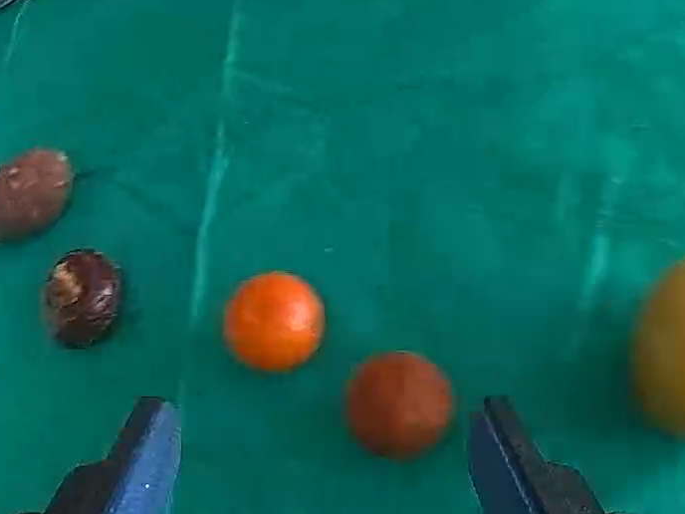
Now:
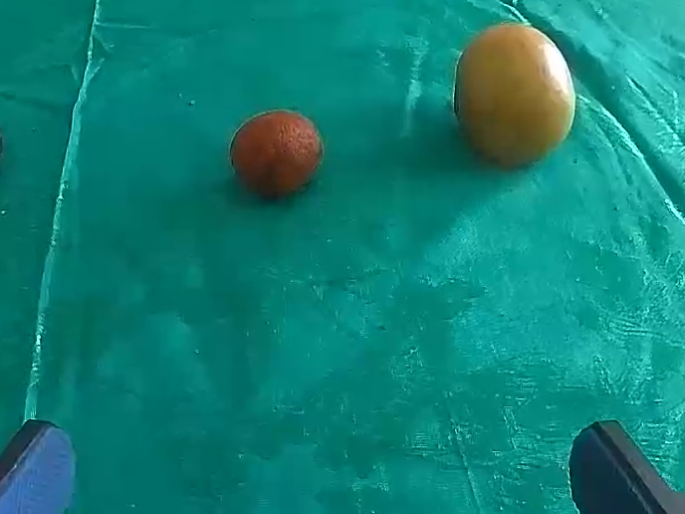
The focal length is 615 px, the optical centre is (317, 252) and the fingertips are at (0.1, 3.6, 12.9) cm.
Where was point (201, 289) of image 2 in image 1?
out of view
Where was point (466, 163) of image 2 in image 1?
[633, 424]
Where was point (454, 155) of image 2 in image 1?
[621, 408]
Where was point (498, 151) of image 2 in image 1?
[670, 423]
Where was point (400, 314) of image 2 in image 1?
out of view
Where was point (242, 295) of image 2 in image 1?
out of view
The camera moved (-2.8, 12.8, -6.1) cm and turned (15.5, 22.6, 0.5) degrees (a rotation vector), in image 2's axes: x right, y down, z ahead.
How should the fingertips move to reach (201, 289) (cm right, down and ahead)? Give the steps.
In image 1: out of view, so can't triangulate
Estimated depth ≈ 19.4 cm
Right of the camera = (x - centre x) · depth / focal length = (201 - 317) · 19.4 / 615 = -3.7 cm
Down from the camera = (y - centre y) · depth / focal length = (289 - 252) · 19.4 / 615 = 1.2 cm
Offset = (right, down, depth) - fingertips = (-3.7, 1.2, 19.4) - (0.1, 3.6, 12.9) = (-3.8, -2.4, 6.5) cm
Between the fingers? no
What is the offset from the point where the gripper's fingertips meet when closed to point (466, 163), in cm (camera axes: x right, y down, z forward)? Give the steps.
In image 1: (633, 424)
Lens distortion: large, but it has little effect on this depth
With the camera's turn undone = (633, 424) rotated by (-15.5, -22.6, -0.5) degrees = (386, 589)
Disparity in y = 589 - 163 = 426 px
Pixels from centre = 589 - 252 = 337 px
Depth = (focal length · move down - pixels from centre · move ahead) / disparity = (615 · 12.8 - 337 · (-6.1)) / 426 = (7872 - (-2055.7)) / 426 = 9927.7 / 426 = 23.3 cm
Right of the camera ≈ 5.8 cm
Down from the camera ≈ -3.4 cm
Offset = (right, down, depth) - fingertips = (5.8, -3.4, 23.3) - (0.1, 3.6, 12.9) = (5.7, -7.0, 10.4) cm
Between the fingers? no
